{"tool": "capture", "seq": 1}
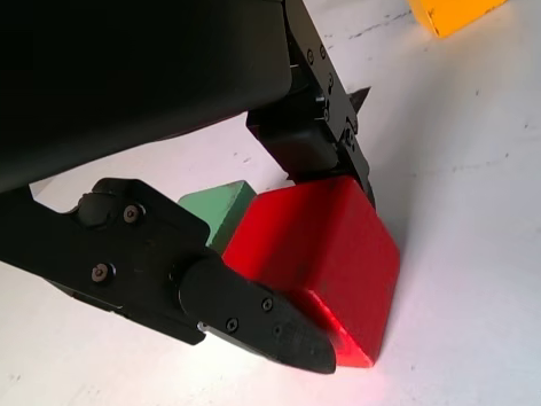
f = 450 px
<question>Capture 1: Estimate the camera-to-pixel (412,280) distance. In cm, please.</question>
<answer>17.8</answer>
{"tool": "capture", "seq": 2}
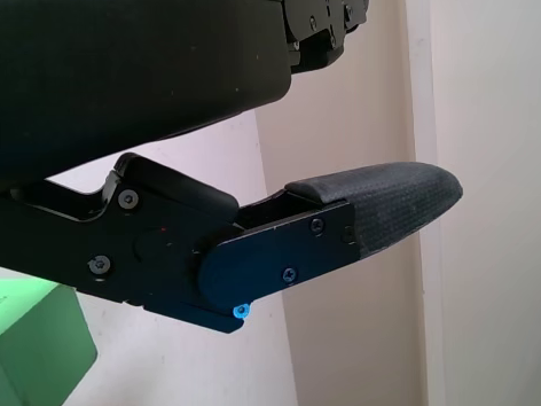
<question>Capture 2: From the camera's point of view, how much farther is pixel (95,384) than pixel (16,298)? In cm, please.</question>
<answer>9.8</answer>
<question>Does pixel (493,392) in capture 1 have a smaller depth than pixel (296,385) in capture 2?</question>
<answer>yes</answer>
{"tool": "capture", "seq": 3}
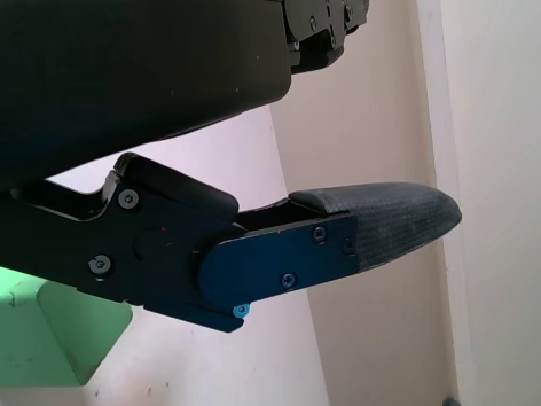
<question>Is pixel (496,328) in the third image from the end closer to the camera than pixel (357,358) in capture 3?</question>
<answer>yes</answer>
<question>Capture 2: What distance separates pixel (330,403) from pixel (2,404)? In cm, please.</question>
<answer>69.2</answer>
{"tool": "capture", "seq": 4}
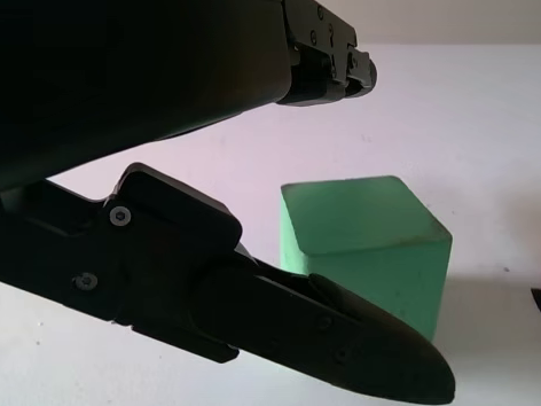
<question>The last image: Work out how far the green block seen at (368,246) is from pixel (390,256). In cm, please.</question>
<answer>0.7</answer>
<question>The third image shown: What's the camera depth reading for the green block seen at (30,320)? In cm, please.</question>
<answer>16.3</answer>
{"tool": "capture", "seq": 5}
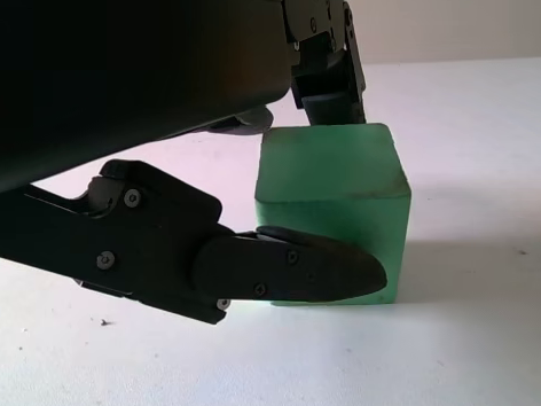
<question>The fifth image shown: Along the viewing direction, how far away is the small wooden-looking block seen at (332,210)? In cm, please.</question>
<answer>12.3</answer>
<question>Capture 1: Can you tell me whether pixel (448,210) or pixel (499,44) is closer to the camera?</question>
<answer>pixel (448,210)</answer>
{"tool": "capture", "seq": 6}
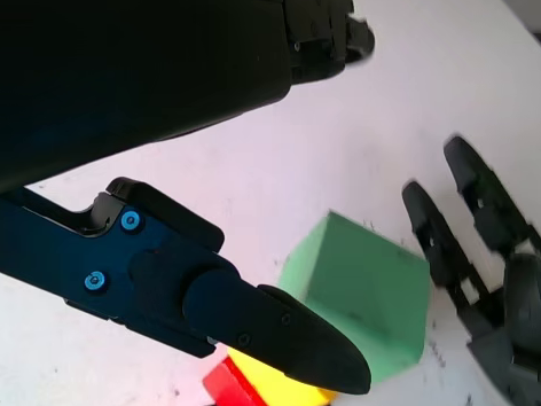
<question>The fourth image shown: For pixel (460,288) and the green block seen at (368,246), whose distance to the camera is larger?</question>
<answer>pixel (460,288)</answer>
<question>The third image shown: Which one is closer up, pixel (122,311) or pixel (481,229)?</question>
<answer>pixel (122,311)</answer>
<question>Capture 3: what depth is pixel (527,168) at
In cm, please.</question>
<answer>65.7</answer>
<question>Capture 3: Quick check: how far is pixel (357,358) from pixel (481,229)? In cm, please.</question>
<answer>28.6</answer>
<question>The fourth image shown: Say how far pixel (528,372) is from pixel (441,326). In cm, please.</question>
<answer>3.0</answer>
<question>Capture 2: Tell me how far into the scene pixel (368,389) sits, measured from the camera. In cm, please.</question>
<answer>75.5</answer>
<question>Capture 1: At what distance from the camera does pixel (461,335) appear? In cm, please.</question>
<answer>15.4</answer>
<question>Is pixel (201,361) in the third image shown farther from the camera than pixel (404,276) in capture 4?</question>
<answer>yes</answer>
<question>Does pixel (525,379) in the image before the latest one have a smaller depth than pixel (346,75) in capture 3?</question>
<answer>yes</answer>
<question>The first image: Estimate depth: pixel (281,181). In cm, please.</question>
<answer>26.2</answer>
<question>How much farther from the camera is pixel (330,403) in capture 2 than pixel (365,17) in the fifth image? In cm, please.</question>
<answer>22.3</answer>
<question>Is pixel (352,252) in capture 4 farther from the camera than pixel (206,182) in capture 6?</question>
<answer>no</answer>
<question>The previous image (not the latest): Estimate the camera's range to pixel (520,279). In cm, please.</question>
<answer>17.3</answer>
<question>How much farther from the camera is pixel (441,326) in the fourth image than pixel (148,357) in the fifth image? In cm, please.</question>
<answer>2.5</answer>
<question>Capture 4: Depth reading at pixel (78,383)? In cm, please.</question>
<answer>15.5</answer>
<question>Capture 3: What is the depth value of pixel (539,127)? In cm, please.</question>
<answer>63.6</answer>
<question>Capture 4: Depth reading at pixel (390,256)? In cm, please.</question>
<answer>13.7</answer>
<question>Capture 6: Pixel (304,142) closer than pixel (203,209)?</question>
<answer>no</answer>
